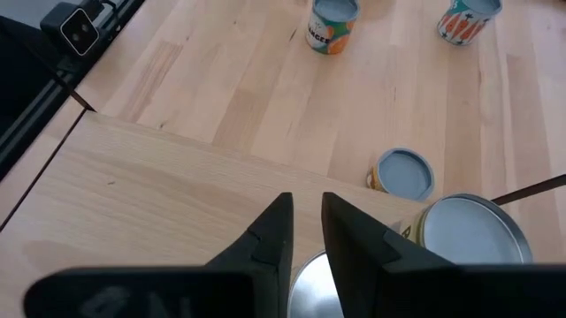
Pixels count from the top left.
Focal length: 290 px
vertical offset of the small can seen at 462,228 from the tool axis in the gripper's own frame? Down: 1.9 inches
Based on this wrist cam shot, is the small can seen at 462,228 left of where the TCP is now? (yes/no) No
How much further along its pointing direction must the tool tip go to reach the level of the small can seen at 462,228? 2.3 inches
